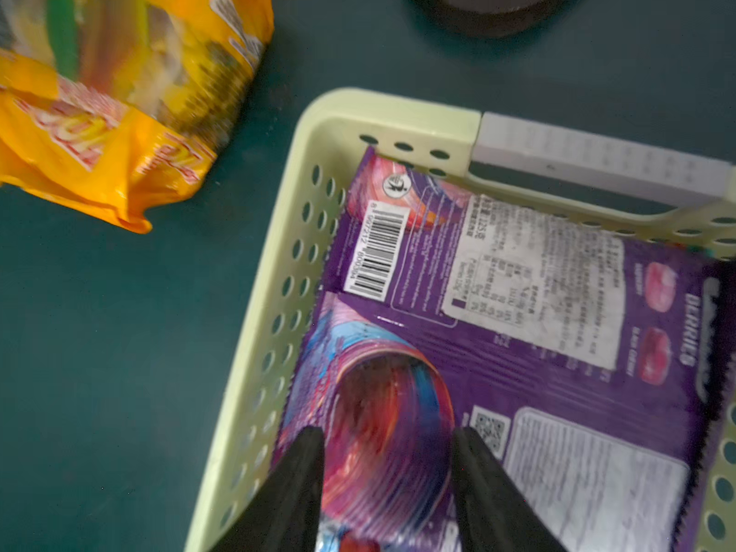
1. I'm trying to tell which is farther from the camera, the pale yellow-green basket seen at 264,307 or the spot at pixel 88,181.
The spot at pixel 88,181 is deeper.
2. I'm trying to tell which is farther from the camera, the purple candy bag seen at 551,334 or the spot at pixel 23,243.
The spot at pixel 23,243 is deeper.
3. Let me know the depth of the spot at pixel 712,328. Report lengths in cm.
Its depth is about 10.6 cm.
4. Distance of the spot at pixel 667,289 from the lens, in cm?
Maybe 10.7 cm.
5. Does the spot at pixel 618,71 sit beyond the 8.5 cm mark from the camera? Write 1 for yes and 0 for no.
1
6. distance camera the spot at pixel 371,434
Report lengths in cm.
About 11.5 cm.
